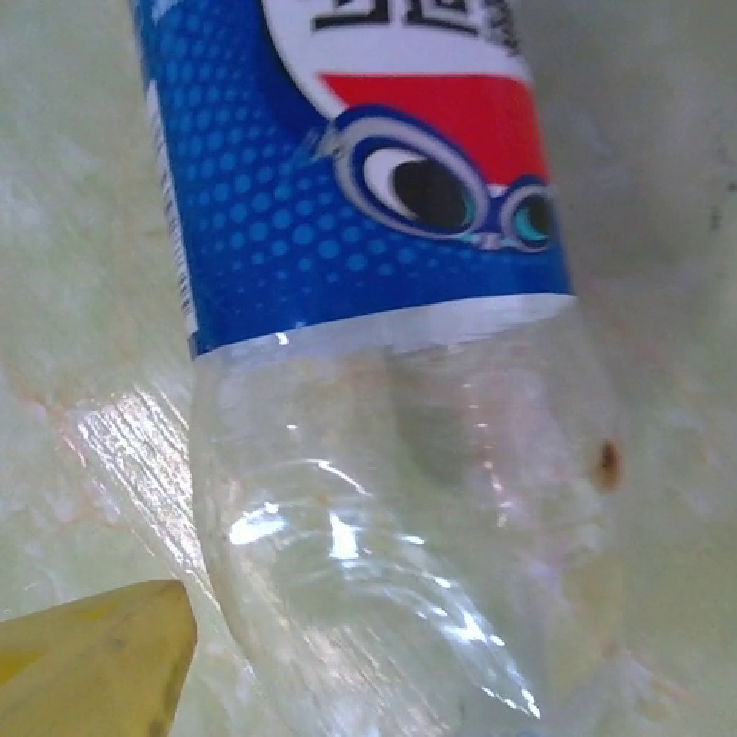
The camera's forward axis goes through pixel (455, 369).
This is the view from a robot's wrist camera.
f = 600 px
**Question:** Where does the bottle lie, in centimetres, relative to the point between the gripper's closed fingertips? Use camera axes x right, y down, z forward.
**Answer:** -0.7, -2.8, -2.4

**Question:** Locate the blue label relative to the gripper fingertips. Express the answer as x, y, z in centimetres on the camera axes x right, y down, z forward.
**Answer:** -1.4, -6.0, -2.6

